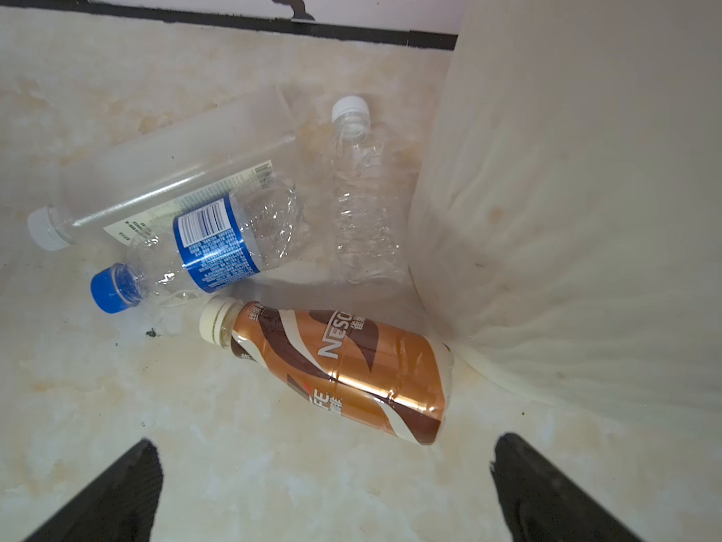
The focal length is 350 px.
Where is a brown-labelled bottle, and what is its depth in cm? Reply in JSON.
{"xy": [369, 370], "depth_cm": 19.5}
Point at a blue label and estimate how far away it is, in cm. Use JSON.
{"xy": [218, 263], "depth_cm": 23.0}
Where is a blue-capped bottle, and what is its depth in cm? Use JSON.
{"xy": [235, 237], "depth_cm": 22.7}
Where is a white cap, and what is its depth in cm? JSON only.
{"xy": [47, 237], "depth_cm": 24.9}
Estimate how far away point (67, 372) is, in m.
0.258
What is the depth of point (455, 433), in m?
0.238
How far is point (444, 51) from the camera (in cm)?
34.0
